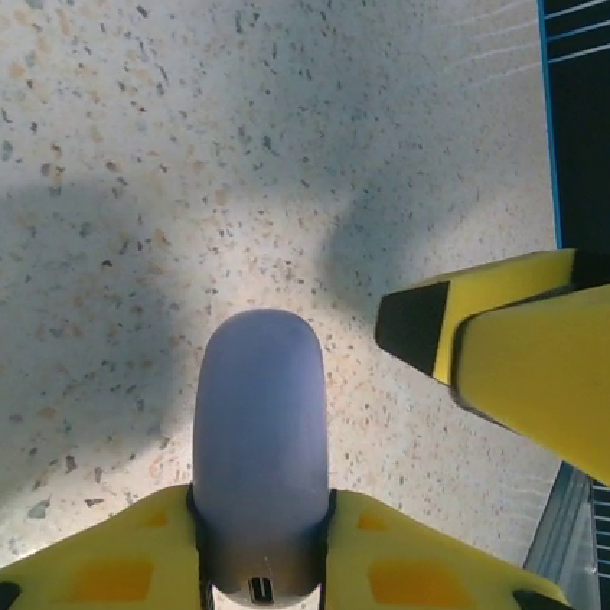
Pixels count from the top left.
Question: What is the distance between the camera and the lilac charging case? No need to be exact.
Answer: Roughly 77 millimetres.

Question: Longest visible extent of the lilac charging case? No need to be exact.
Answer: Roughly 44 millimetres.

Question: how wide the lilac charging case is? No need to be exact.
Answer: Roughly 19 millimetres.

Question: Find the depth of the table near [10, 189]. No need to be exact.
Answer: Roughly 100 millimetres.

